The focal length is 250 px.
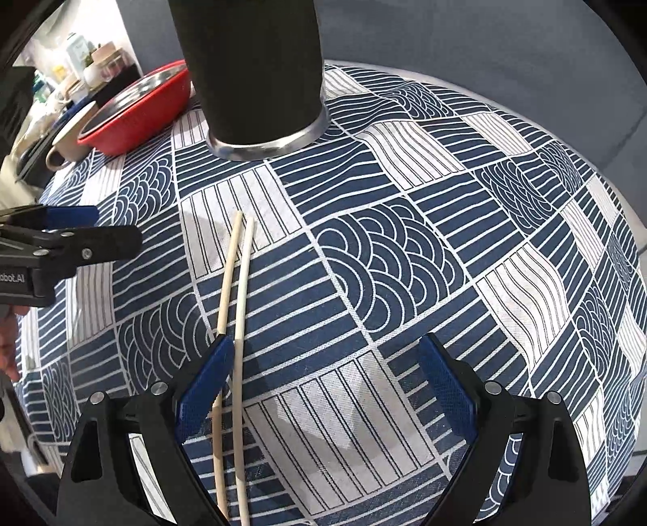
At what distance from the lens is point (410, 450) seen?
0.096m

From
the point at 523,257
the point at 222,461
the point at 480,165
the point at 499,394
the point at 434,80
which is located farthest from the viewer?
the point at 434,80

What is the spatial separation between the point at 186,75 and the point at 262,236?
225 millimetres

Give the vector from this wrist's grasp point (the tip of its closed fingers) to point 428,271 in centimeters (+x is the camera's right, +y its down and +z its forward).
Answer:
(6.1, -3.5, 0.7)

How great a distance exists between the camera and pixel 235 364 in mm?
116

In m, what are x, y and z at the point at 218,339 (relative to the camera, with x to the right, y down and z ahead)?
(-0.047, 0.032, 0.103)

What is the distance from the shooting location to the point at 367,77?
24.7 centimetres

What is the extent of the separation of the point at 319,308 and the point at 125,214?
7.46 inches

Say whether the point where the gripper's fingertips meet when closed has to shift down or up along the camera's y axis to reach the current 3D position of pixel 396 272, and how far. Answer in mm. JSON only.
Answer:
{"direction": "up", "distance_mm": 35}

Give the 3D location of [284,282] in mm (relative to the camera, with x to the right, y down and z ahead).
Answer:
(-21, 7, 136)

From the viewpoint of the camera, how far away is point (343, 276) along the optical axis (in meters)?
0.136

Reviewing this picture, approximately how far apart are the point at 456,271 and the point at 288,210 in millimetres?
111

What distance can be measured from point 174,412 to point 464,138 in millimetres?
289

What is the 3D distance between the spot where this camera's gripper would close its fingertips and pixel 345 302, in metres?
0.022

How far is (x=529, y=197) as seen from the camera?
0.535ft

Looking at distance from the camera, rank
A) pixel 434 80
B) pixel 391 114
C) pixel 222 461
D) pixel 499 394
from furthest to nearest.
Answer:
pixel 434 80
pixel 391 114
pixel 222 461
pixel 499 394

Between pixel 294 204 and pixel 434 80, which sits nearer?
pixel 294 204

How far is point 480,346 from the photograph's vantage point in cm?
11.6

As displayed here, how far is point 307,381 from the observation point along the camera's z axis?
0.114m

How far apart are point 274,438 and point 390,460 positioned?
59mm

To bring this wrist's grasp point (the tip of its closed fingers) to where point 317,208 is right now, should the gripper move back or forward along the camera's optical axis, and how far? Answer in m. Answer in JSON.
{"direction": "forward", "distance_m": 0.027}

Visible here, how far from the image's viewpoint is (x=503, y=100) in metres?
0.216

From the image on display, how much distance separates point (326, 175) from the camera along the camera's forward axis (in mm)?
169

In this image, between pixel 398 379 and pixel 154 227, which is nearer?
pixel 398 379

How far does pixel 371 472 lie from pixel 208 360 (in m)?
0.096

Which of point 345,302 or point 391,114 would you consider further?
point 391,114

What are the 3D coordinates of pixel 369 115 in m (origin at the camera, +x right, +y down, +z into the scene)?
(0.045, -0.147, 0.203)
